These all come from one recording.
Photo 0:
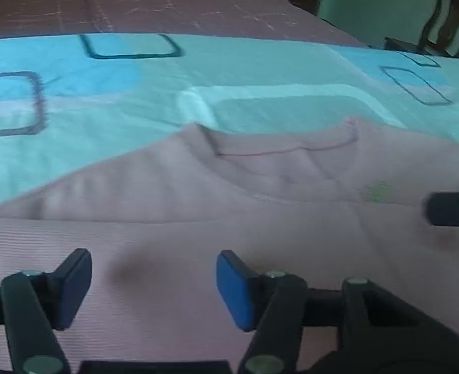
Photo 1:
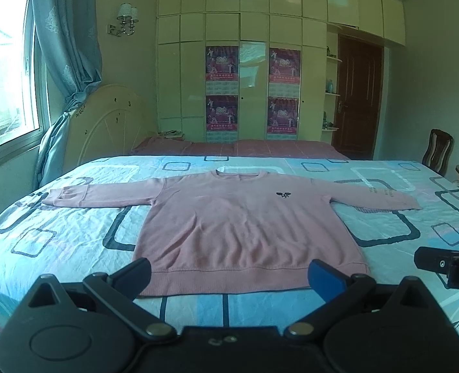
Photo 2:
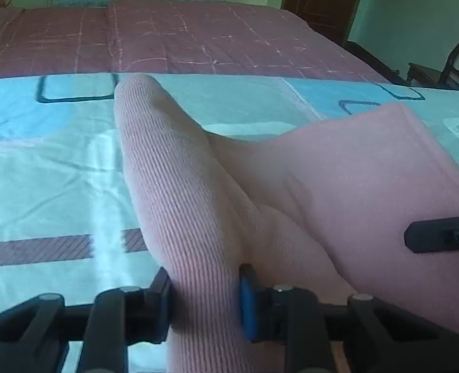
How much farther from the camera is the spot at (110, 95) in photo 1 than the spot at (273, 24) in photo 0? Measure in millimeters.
266
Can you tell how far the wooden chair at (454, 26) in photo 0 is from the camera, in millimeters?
2169
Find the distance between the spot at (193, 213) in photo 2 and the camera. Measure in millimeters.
156
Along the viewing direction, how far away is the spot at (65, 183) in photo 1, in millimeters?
747
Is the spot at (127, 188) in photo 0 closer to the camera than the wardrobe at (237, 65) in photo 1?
Yes
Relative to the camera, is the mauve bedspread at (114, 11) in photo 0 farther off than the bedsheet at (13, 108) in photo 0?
Yes
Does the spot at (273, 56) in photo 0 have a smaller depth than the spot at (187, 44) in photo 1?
Yes
